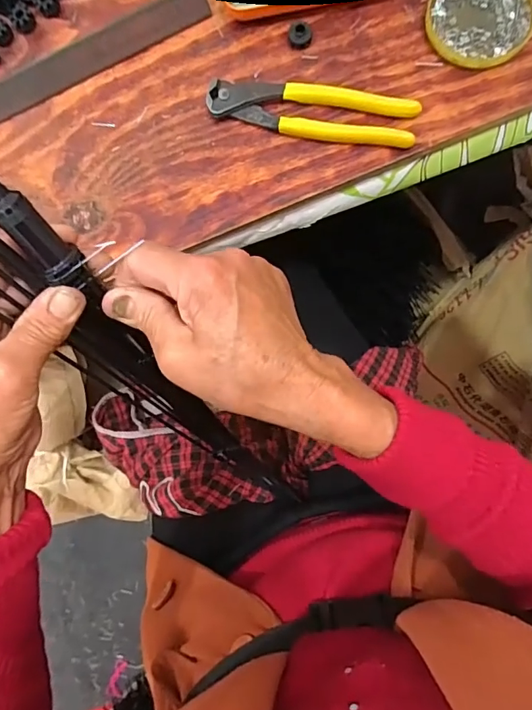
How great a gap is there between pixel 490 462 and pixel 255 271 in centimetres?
16.3

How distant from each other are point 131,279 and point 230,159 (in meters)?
0.18

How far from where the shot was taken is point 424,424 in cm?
24.7

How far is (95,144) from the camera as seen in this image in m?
0.39

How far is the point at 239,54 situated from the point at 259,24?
0.03 metres

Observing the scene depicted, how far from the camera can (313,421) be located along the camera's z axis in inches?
9.32

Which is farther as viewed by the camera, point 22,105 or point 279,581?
point 22,105

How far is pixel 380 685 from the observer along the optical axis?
0.22 m

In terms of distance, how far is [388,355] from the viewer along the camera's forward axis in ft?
1.70

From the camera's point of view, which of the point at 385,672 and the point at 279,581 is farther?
the point at 279,581

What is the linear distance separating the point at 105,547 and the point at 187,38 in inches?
42.48

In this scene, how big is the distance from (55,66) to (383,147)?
287 millimetres

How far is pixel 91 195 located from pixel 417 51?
0.29 meters

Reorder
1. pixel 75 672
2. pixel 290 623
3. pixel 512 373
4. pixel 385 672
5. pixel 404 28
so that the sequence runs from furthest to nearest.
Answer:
pixel 75 672 → pixel 512 373 → pixel 404 28 → pixel 290 623 → pixel 385 672

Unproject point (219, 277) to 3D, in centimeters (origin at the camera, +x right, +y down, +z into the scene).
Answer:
(-2.3, -3.9, 23.4)

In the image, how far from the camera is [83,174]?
39.1 centimetres

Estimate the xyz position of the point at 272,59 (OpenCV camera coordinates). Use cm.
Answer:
(0.5, -24.5, 38.9)

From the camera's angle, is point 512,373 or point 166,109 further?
point 512,373

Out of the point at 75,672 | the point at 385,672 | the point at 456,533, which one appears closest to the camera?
the point at 385,672

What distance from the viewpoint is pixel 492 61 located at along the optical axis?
1.232 ft

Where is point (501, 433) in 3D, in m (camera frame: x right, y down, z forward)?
(0.492, 0.165, 0.979)

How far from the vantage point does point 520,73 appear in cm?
37.5

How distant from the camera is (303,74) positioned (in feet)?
1.27
